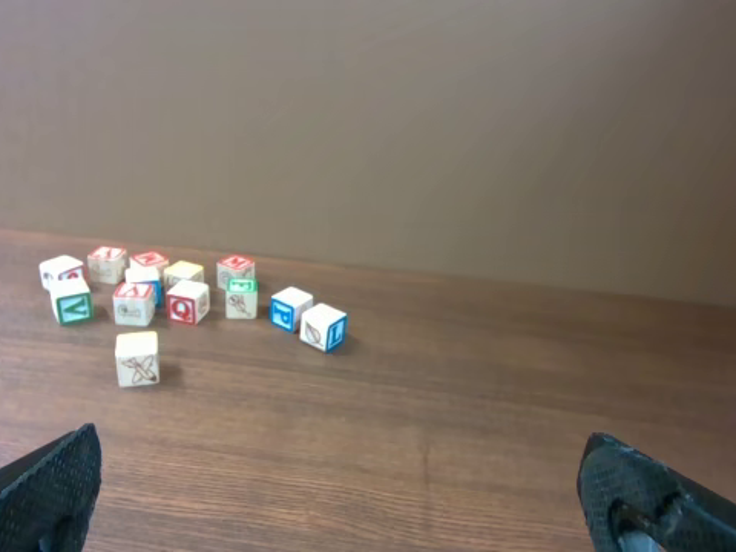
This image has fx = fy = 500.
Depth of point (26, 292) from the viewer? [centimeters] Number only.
47.9
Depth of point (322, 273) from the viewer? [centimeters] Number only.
60.9
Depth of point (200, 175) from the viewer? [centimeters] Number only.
59.1
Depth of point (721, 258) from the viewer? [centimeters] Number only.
64.8
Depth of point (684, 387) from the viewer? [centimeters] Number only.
48.1
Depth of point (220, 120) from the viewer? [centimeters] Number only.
56.3
